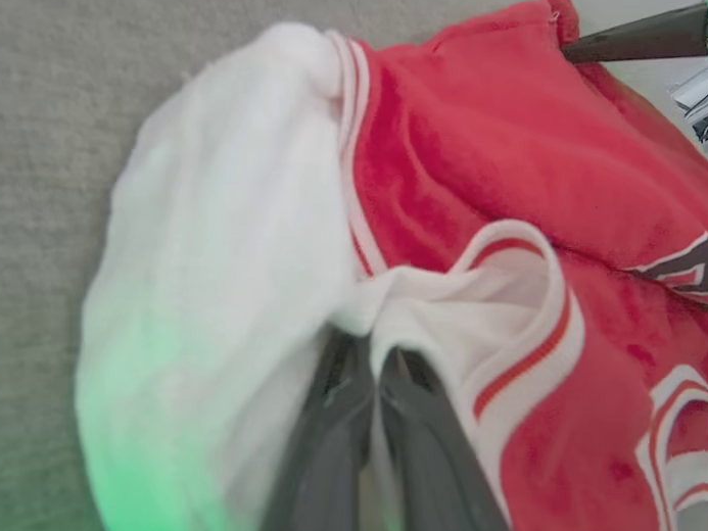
[INFO] estimated depth of the surface at (407, 19): 7.7 in.
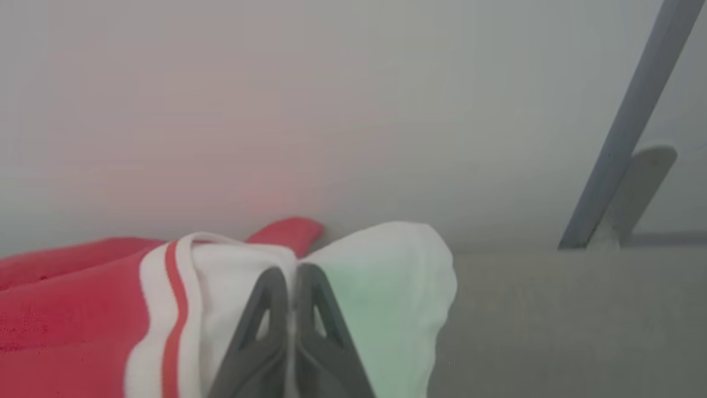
[INFO] estimated depth of the surface at (552, 396): 9.9 in.
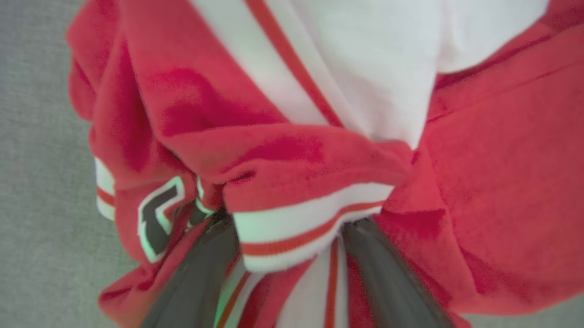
[INFO] estimated depth of the surface at (54, 33): 3.5 in.
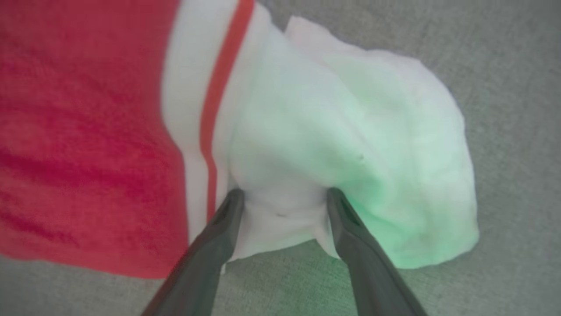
[INFO] estimated depth of the surface at (44, 269): 4.3 in.
